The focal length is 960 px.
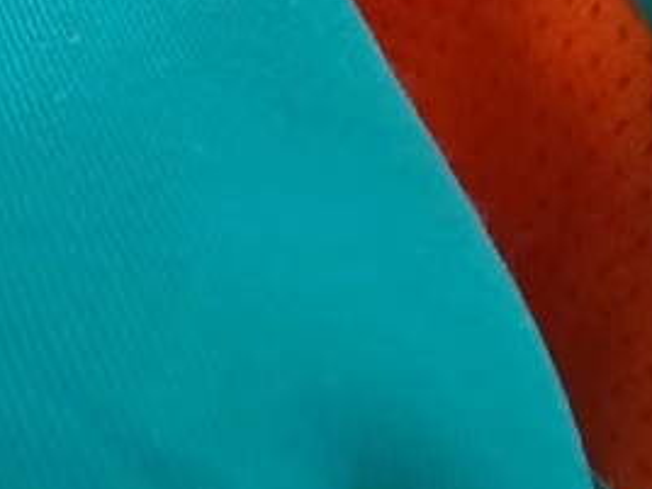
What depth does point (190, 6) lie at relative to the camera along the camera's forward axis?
0.064 meters

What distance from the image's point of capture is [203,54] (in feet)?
0.206

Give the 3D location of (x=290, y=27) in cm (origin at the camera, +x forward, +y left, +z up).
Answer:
(6.5, 0.2, 1.5)

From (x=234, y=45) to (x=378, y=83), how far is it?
0.010m

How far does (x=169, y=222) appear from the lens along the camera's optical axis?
58 millimetres

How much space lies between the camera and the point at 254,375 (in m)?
0.057

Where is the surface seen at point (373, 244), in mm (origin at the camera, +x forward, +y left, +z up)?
(62, -3, 0)

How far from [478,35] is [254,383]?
0.138 ft

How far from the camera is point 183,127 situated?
6.0 cm

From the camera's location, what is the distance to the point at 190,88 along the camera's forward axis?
0.202 ft

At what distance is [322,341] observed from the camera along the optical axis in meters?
0.059

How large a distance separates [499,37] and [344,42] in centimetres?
2.3

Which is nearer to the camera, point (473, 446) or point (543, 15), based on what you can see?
point (473, 446)

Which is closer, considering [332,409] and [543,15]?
[332,409]

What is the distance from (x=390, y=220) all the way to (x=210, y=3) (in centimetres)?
1.9

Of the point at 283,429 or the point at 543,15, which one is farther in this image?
the point at 543,15

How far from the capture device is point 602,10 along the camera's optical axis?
0.081 metres

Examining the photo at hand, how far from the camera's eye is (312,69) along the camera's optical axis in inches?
2.55

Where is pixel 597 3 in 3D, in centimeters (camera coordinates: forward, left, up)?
(8.1, -2.2, 2.0)

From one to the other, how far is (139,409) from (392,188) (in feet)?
0.072
